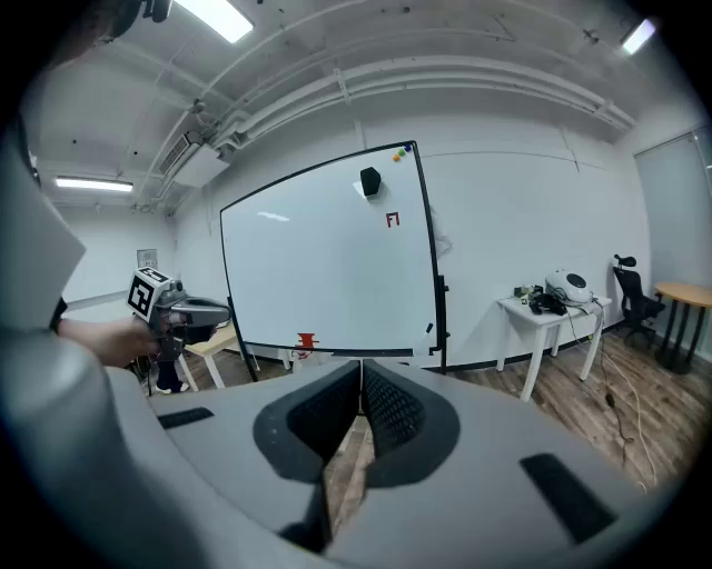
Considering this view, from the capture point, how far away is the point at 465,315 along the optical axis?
1444 mm

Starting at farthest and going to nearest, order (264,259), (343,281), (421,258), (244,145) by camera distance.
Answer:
(244,145), (264,259), (343,281), (421,258)

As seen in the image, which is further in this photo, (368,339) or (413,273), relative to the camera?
(368,339)

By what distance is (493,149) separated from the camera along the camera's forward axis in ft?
3.795

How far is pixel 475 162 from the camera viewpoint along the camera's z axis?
1237mm

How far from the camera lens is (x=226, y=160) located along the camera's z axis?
1.638 metres

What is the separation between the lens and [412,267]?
662 millimetres

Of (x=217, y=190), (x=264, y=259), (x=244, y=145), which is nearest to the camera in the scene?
(x=264, y=259)

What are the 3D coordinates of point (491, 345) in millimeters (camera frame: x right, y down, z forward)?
(1371, 665, 1413)

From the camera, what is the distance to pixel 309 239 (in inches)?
29.73

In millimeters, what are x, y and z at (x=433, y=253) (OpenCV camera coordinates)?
(297, -108, 631)

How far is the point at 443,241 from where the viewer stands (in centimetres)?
63.9

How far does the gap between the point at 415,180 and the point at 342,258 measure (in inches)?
17.76

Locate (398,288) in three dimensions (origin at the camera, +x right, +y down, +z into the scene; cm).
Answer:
(16.7, 3.1, 68.6)

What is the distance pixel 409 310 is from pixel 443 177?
141.0 cm

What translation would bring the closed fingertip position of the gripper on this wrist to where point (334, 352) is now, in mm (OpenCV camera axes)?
(-116, 309, 694)

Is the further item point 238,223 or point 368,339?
point 238,223

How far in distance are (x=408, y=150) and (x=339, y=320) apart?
0.817 meters

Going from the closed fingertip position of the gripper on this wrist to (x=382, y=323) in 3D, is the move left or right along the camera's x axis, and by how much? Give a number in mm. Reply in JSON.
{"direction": "right", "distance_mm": 110}

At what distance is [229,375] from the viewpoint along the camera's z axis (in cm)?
184.3

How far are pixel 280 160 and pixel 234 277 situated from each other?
1.672 metres

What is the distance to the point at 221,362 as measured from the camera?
2130 mm

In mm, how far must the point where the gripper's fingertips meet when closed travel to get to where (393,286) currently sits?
604

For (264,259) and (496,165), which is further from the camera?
(496,165)

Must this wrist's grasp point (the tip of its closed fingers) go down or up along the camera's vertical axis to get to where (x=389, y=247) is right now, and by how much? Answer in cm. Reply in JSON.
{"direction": "up", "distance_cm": 19.1}

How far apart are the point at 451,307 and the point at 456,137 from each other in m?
1.718

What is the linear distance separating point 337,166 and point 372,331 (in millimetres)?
772
